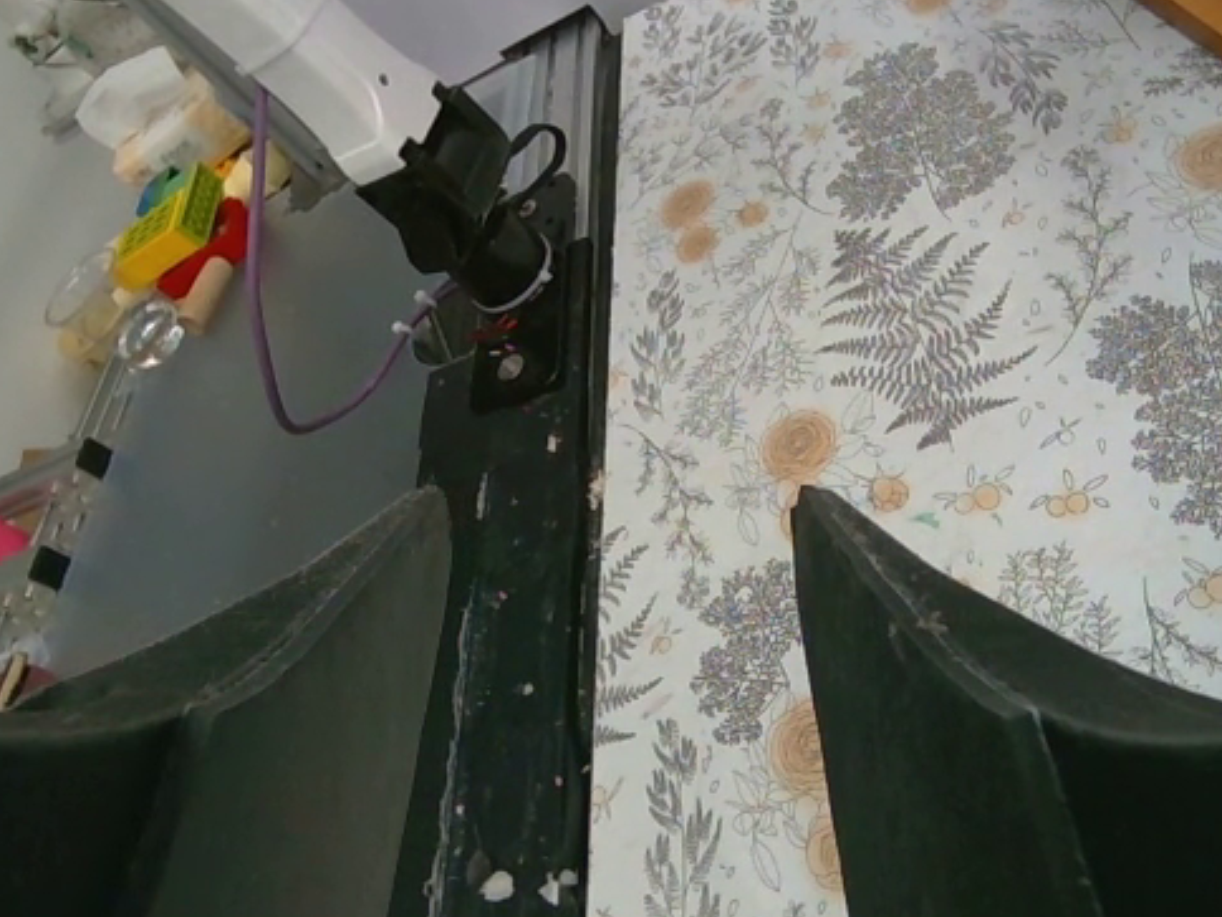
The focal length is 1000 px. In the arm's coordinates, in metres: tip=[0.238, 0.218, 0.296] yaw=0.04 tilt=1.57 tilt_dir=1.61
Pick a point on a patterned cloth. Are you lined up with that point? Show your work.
Patterned cloth: at (978, 266)
Spot straight below the gripper: (1030, 901)
Gap right in the picture ≈ 0.047 m, after correcting for the viewing angle (in raw pixels, the point is left of the landing spot)
Gap up in the picture ≈ 0.281 m
Picture right, in the arm's axes = (cos(yaw), sin(yaw)) = (cos(0.04), sin(0.04)) = (0.999, 0.040)
Picture up, in the arm's axes = (-sin(yaw), cos(yaw)) = (-0.040, 0.999)
Move = gap right × picture right + gap up × picture up = 0.047 × (0.999, 0.040) + 0.281 × (-0.040, 0.999) = (0.036, 0.283) m
Target = tip + move = (0.238, 0.218) + (0.036, 0.283) = (0.274, 0.501) m
Length of the move = √(0.036² + 0.283²) = 0.285 m
Lined up (within 0.02 m)? 0.285 ≥ 0.02, so no
